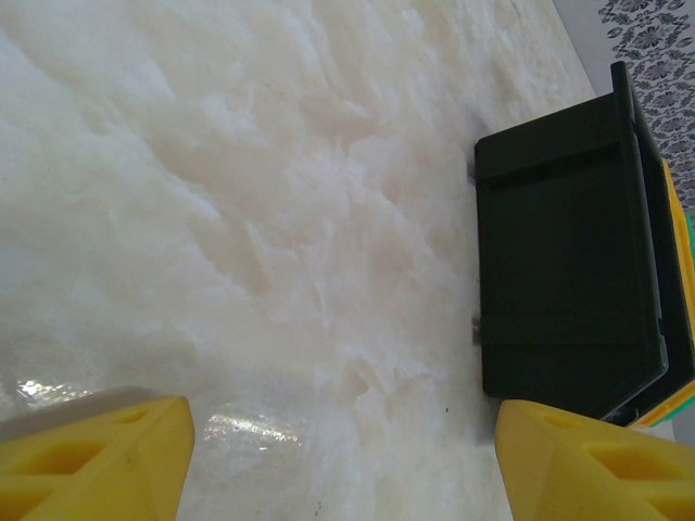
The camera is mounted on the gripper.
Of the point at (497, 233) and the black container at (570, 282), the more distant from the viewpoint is the point at (497, 233).
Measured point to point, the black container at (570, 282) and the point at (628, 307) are 2.6 centimeters apart.
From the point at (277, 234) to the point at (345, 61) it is 8.6 centimeters.
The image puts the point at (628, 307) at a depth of 17.4 centimeters.
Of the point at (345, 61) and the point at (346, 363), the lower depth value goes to the point at (346, 363).
